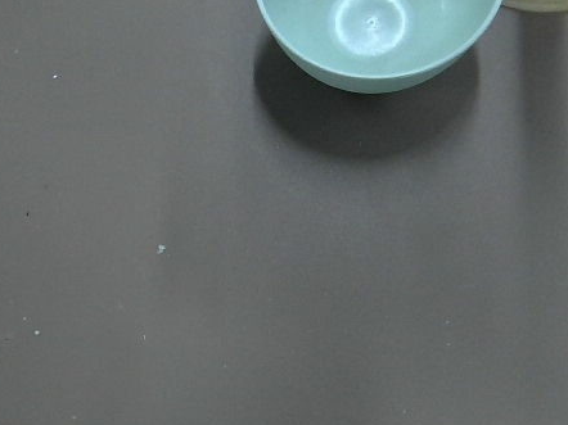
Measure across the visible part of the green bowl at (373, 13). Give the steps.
True size ≈ 12.1 cm
Edge pixels: (262, 14), (495, 14)
Size in the image = 495 − 262 = 233 px
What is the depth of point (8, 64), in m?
0.393
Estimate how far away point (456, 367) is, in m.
0.325
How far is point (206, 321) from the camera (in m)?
0.344
